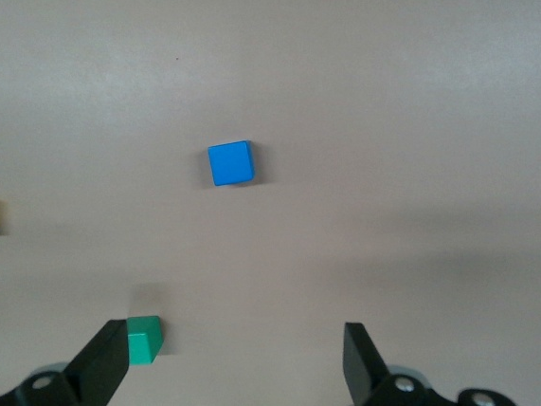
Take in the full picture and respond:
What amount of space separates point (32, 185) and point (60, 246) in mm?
96

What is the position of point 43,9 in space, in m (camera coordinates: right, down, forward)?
(-0.300, -0.256, 0.470)

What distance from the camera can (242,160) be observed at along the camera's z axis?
45.1 cm

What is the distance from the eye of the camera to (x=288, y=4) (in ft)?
1.509

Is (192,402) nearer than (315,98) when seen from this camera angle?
No

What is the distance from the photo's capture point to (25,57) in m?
0.483

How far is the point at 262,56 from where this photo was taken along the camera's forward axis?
0.474m

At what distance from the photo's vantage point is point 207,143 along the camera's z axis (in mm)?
498

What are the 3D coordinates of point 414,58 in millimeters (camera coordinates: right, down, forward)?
(185, -186, 468)

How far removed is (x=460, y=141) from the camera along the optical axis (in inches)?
19.16

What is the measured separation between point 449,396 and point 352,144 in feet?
1.348

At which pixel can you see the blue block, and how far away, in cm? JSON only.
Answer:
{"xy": [231, 163], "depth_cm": 45.2}

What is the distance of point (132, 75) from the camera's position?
1.586 feet

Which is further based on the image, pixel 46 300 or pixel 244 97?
pixel 46 300

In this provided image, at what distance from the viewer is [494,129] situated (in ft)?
1.582

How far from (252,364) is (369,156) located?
356mm

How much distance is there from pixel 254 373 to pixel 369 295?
214mm

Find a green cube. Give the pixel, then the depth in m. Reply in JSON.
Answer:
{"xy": [145, 340], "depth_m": 0.510}
